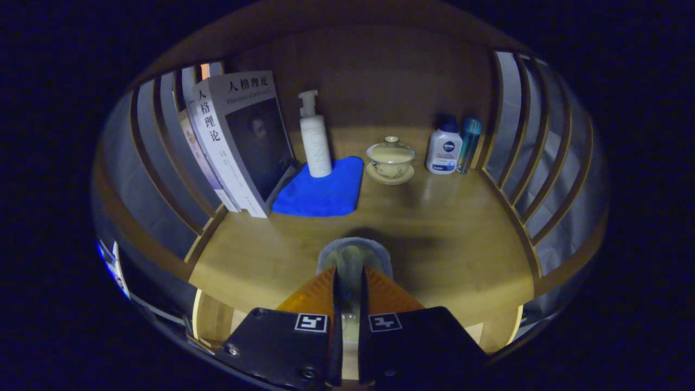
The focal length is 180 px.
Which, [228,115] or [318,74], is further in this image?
[318,74]

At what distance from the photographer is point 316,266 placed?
191 mm

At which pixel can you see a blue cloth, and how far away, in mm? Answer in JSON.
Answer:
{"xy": [323, 193], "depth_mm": 262}

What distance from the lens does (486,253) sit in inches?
6.73

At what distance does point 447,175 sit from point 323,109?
0.912ft

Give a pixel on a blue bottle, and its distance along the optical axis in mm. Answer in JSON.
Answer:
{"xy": [468, 142], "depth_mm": 265}

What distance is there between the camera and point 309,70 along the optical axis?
0.684 ft

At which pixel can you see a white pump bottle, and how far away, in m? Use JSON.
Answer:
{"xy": [315, 138], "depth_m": 0.268}

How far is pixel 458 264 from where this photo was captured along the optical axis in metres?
0.170

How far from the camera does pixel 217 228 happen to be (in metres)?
0.241

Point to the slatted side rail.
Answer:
(535, 157)

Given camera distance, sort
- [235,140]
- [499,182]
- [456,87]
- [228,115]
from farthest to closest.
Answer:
1. [499,182]
2. [456,87]
3. [235,140]
4. [228,115]

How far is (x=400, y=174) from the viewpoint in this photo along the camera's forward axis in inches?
11.05

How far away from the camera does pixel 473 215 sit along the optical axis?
227 millimetres

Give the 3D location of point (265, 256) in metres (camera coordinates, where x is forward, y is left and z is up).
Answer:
(0.203, 0.118, -0.089)

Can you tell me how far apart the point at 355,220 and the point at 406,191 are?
108 mm

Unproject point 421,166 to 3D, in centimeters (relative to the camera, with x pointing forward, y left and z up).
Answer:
(34.2, -14.5, 7.7)

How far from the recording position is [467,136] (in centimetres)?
25.7

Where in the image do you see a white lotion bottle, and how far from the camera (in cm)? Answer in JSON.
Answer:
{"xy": [444, 147], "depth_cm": 26.9}

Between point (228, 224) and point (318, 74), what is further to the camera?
point (228, 224)

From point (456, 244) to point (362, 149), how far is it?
0.840ft

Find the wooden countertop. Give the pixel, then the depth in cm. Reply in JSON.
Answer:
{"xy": [451, 239], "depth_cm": 20.1}
